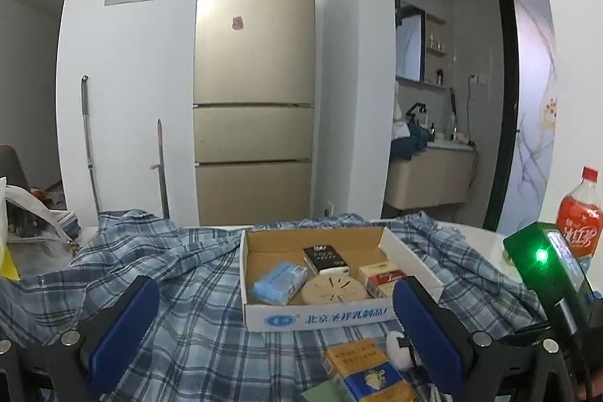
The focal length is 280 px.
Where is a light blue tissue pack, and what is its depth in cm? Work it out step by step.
Pixel: (280, 284)
Edges: (269, 272), (294, 294)
Span in the image = √((294 − 269)² + (294 − 272)²) = 33 px
Physical span ≈ 4.2 cm
Depth = focal length × physical span ÷ span in the image = 280 × 4.2 ÷ 33 = 35.6 cm
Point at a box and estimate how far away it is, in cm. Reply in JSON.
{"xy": [359, 245], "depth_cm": 45.9}
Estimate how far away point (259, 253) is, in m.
0.44
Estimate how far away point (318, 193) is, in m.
1.87
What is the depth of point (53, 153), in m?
2.85
